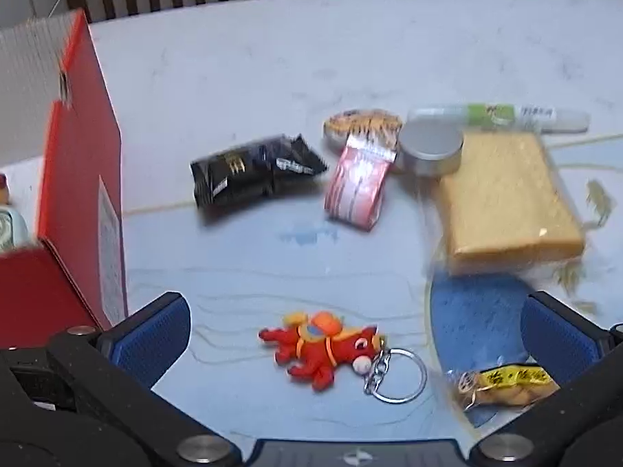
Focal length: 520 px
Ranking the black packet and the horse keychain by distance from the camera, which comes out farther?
black packet
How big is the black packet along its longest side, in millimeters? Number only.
79
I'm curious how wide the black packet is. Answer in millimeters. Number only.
35
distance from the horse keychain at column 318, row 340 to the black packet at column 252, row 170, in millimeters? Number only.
116
